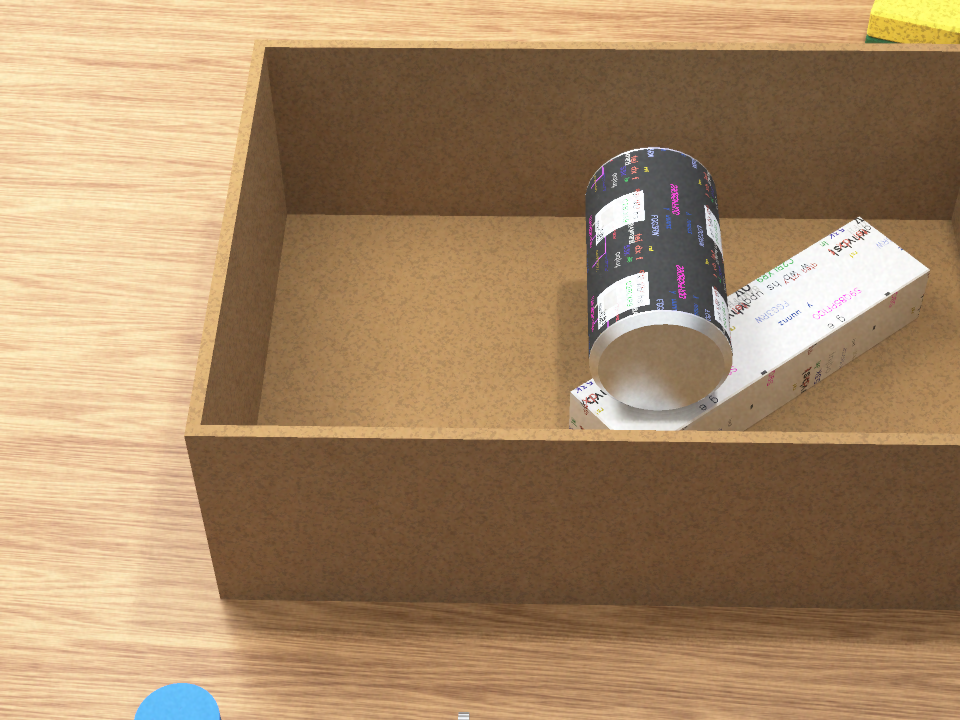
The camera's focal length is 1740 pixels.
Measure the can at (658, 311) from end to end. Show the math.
Real size ≈ 13.2 cm
Edges: (651, 148), (663, 409)
Size in pixels = √((663 − 651)² + (409 − 148)²) = 261 px
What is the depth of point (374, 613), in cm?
79.7
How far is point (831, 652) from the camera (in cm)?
78.0
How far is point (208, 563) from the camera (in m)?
0.817
